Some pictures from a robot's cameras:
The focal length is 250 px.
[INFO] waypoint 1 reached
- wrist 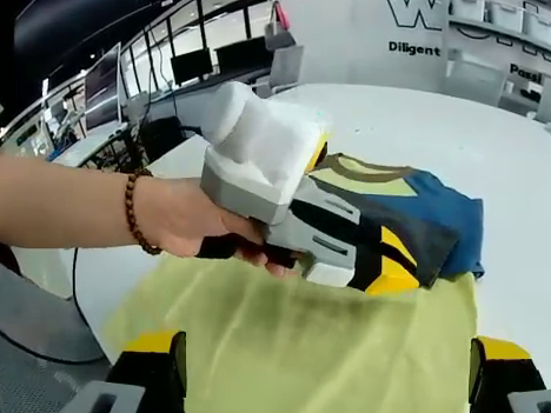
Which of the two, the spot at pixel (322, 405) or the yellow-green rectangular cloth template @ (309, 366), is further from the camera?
the yellow-green rectangular cloth template @ (309, 366)
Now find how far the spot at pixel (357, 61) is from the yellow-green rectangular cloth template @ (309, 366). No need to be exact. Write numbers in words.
one hundred eleven inches
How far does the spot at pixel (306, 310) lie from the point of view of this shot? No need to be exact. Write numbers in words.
eight inches
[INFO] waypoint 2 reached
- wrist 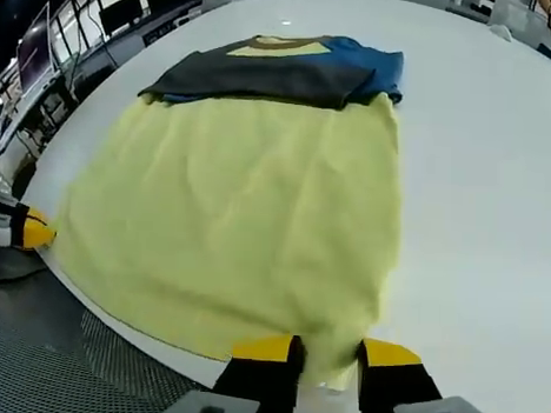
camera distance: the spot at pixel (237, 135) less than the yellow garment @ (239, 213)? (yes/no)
no
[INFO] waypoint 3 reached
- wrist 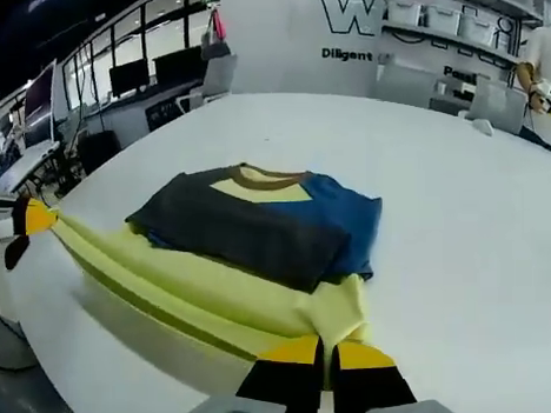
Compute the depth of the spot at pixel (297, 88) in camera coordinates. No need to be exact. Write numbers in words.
one hundred one inches
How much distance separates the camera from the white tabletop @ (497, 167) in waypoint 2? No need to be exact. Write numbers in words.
six inches
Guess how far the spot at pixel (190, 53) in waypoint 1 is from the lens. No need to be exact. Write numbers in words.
ninety-six inches
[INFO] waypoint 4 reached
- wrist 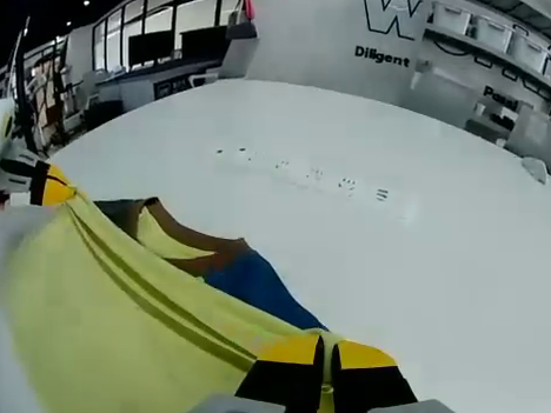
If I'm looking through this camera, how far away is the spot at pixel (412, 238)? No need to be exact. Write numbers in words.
eight inches
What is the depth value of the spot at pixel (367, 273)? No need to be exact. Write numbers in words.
seven inches
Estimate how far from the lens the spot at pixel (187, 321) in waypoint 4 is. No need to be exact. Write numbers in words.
five inches
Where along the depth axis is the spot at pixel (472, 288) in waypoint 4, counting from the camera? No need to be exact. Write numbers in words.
six inches
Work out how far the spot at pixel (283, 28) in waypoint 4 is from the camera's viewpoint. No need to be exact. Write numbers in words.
eighty-three inches
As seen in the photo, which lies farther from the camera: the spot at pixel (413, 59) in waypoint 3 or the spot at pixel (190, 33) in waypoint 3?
the spot at pixel (190, 33) in waypoint 3
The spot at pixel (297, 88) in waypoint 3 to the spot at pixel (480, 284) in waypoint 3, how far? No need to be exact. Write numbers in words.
one hundred eight inches
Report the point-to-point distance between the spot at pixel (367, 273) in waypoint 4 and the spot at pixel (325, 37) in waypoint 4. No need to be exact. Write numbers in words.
one hundred inches
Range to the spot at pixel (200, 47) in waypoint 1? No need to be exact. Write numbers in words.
one hundred forty-seven inches
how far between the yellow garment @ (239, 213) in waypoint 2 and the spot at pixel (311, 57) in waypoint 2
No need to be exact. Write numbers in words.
ten inches
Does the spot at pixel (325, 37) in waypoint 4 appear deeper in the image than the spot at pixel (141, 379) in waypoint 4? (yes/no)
yes
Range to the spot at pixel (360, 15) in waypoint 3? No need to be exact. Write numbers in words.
seventy-five inches
